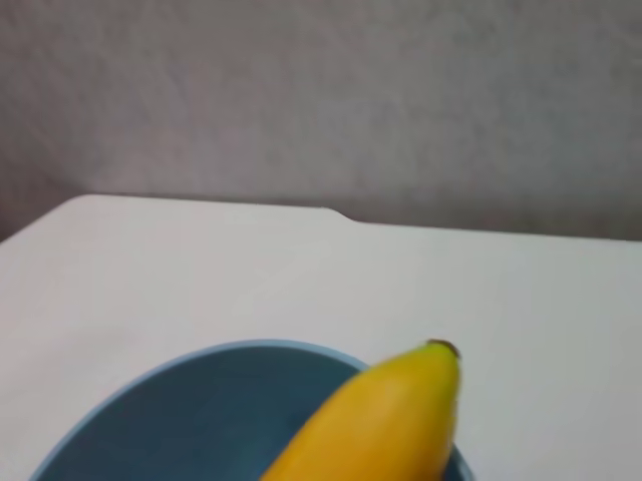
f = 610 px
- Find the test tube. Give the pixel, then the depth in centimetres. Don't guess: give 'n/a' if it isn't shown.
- n/a
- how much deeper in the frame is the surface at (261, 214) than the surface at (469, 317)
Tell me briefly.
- Just about 20.6 cm.
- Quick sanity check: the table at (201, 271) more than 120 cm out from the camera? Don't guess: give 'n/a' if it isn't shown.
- no
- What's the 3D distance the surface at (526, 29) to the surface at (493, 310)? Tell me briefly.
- About 21.2 cm apart.
